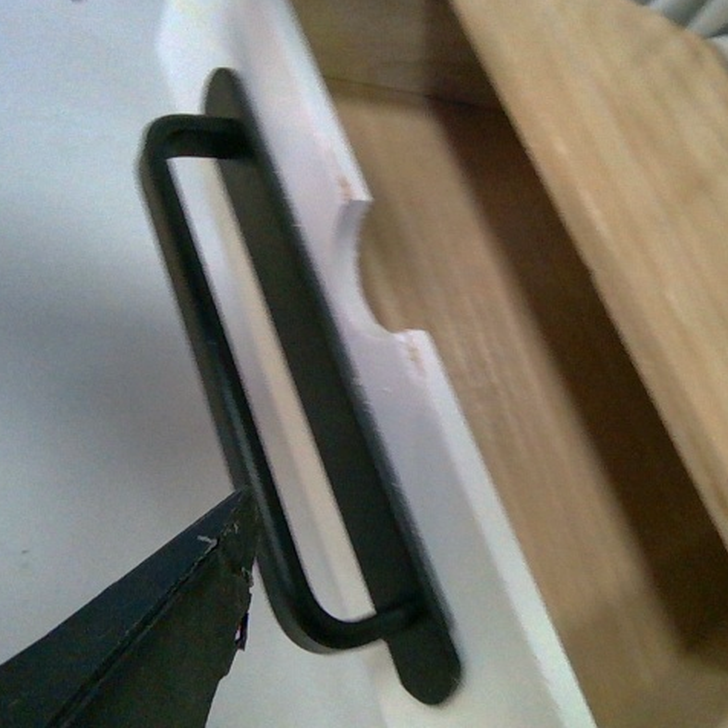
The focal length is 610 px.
Operator: fingers -> the handle at pixel (409, 621): lateral, vertical, depth in m? Just the number. Use signs: + is right and up and forward.
Robot: [-0.018, -0.061, 0.024]
